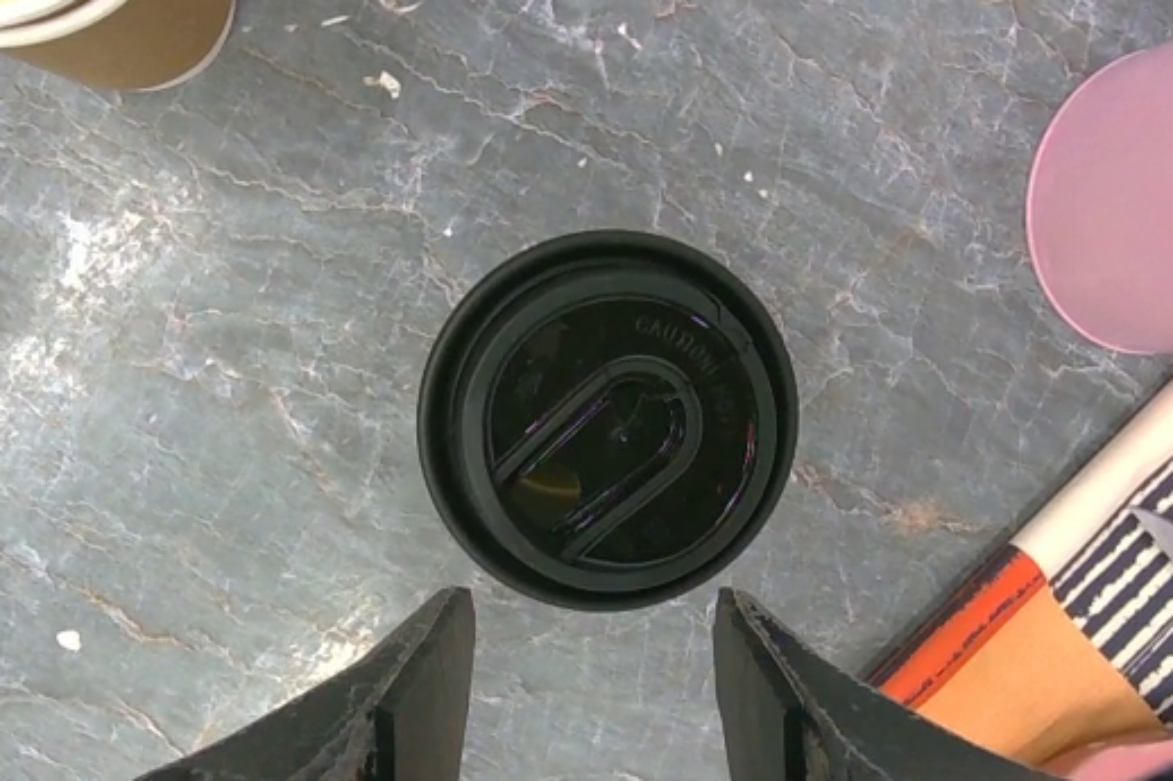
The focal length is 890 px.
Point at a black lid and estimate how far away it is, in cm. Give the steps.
Pixel: (605, 401)
Edge pixels: (420, 419), (795, 419)
Apparent size = 795 - 420 = 375 px
True size ≈ 8.6 cm
Distance = focal length · true size / apparent size = 890 · 8.6 / 375 = 20.4 cm
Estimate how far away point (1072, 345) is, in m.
0.321
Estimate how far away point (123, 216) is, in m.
0.264
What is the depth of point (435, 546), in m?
0.297
